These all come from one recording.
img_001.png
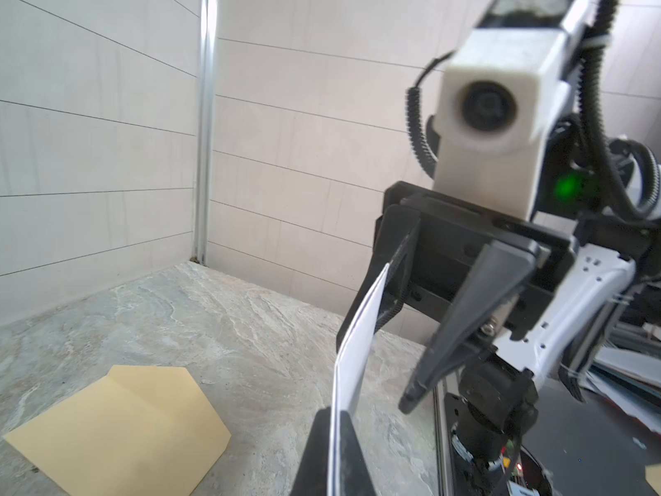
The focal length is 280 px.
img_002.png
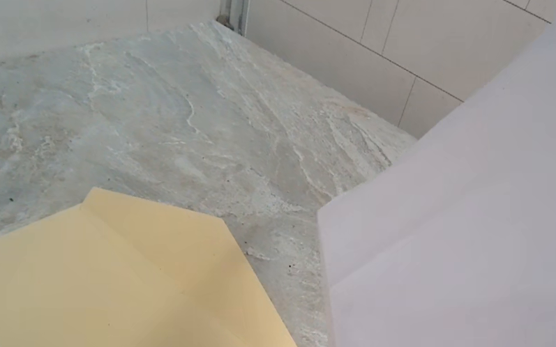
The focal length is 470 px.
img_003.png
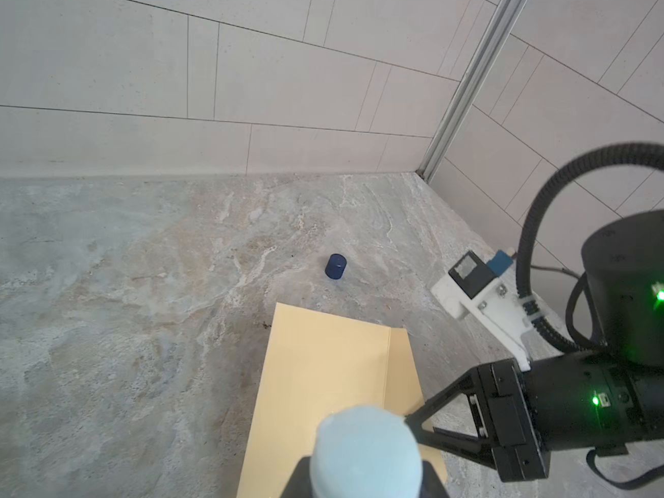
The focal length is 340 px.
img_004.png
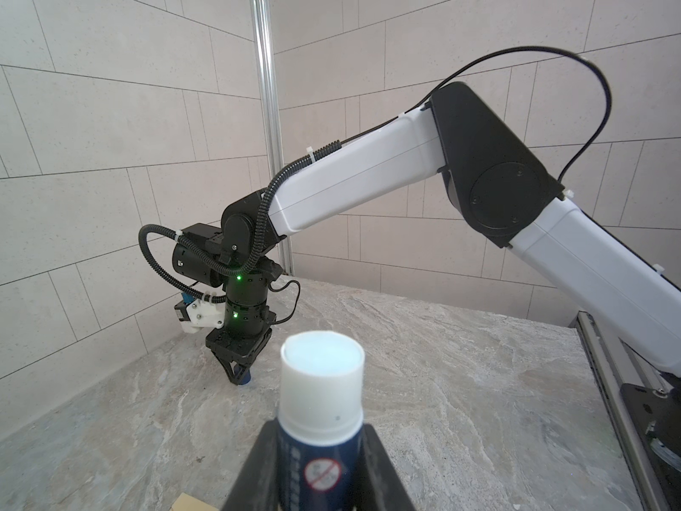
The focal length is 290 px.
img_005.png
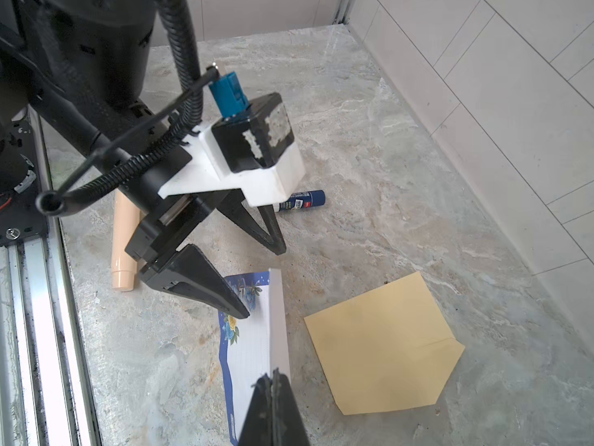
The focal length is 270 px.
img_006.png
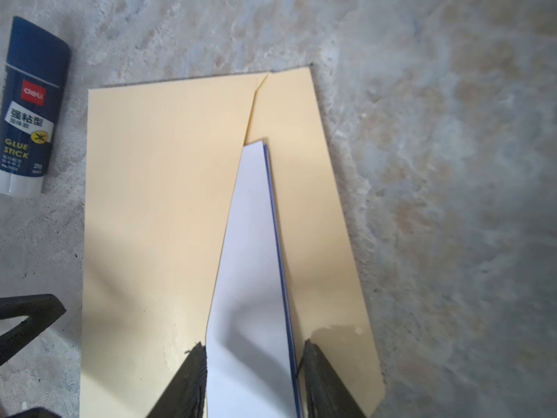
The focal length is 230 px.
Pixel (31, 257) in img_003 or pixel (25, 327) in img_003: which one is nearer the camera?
pixel (25, 327) in img_003
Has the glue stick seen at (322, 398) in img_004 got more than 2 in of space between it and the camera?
yes
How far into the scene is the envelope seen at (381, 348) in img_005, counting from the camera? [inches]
approximately 16.2 in
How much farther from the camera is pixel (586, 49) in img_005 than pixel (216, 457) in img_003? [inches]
6.3 in
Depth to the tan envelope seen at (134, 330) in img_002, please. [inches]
approximately 12.8 in
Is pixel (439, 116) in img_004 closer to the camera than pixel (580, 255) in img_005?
yes
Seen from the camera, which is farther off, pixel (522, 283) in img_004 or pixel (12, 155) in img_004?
pixel (522, 283) in img_004
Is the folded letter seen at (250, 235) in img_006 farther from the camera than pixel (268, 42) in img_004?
no
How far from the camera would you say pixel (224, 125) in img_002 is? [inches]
approximately 22.1 in
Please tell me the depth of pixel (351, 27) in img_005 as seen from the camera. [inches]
approximately 30.8 in
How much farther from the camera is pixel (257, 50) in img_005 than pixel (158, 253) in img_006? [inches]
20.3 in
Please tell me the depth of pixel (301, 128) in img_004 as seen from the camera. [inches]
approximately 30.7 in
